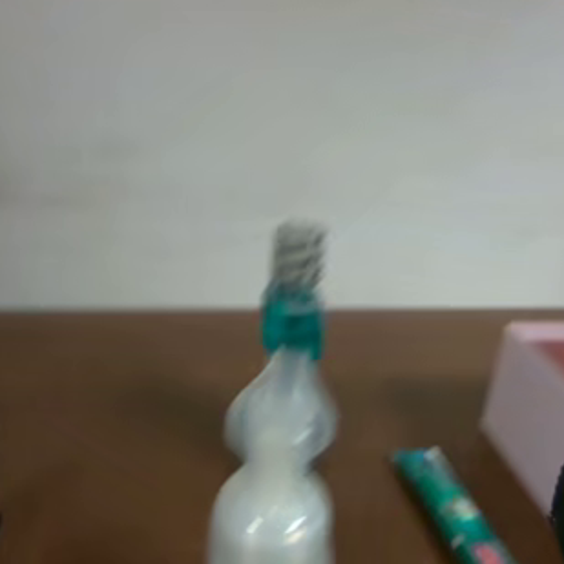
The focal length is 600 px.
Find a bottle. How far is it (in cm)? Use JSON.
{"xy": [271, 559], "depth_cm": 19.8}
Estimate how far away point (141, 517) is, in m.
0.37
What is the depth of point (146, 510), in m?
0.38
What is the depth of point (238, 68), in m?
0.56
